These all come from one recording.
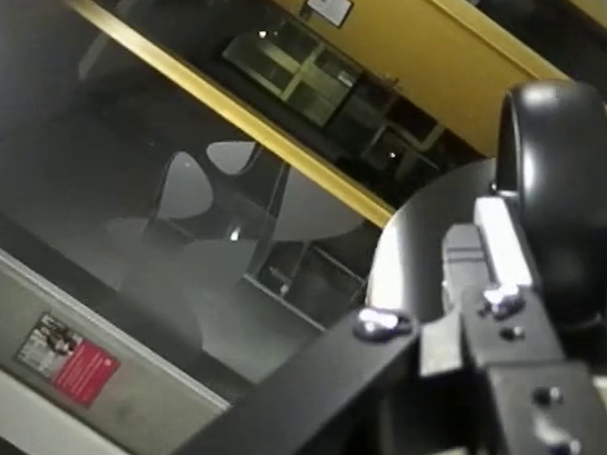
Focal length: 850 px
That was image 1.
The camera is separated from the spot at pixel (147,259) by 4.85 metres.
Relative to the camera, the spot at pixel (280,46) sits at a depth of 5.57 metres.
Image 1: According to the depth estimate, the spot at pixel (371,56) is 4.33 metres from the camera.
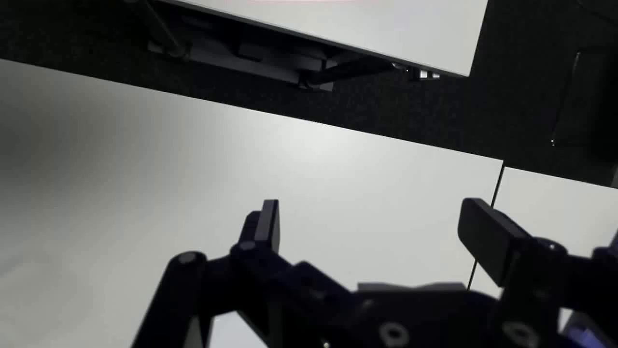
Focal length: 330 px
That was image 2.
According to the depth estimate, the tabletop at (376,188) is 0.55 metres from the camera.
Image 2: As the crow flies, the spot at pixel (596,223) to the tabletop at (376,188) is 0.51 metres.
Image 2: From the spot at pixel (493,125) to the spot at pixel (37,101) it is 1.74 metres.
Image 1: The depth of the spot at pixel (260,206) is 4.13 metres.
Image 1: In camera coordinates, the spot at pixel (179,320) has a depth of 4.64 metres.
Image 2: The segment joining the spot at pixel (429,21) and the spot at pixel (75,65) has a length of 1.16 metres.
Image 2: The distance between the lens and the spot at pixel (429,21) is 0.53 metres.
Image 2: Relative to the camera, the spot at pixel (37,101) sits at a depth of 0.41 metres.
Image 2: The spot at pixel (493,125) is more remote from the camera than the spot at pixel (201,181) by 1.13 metres.
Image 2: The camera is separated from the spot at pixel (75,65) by 1.13 metres.
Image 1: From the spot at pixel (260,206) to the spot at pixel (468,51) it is 1.23 metres.
